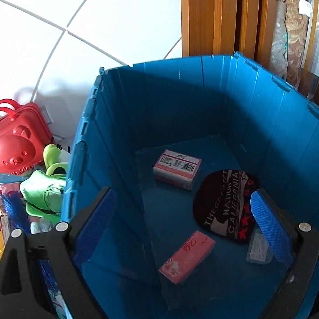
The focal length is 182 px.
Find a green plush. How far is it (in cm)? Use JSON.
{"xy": [44, 190], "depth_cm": 34.7}
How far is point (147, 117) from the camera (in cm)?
53.5
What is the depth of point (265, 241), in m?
0.350
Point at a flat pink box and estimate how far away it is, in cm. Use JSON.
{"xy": [187, 257], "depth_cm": 28.1}
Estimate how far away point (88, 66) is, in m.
0.571
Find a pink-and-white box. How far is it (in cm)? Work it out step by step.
Position in the image: (177, 169)
Edges: (156, 162), (195, 175)
Apparent span = √((195 - 156)² + (175 - 162)²) = 41 px
Actual span ≈ 11.4 cm
Distance from the camera = focal length · actual span / apparent span = 182 · 11.4 / 41 = 50.6 cm
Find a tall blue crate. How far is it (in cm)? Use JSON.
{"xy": [285, 123], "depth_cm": 33.6}
